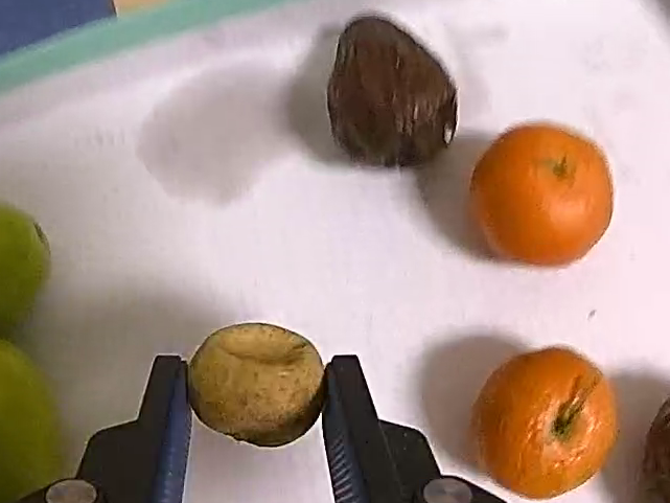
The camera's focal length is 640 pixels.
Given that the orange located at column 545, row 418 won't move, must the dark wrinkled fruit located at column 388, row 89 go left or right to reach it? right
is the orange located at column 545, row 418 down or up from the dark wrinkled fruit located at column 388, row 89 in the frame down
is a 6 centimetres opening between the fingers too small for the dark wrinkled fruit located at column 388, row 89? No
